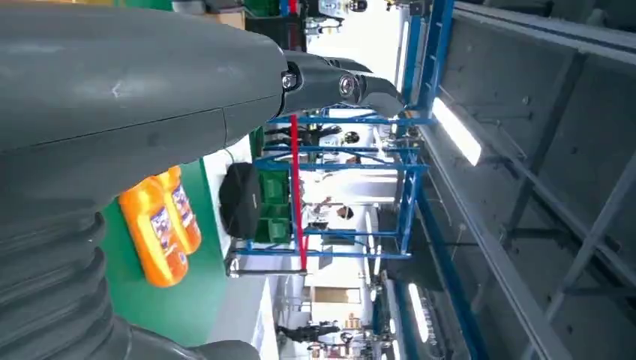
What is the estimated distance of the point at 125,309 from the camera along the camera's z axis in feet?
1.965

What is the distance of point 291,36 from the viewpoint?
1.839 m
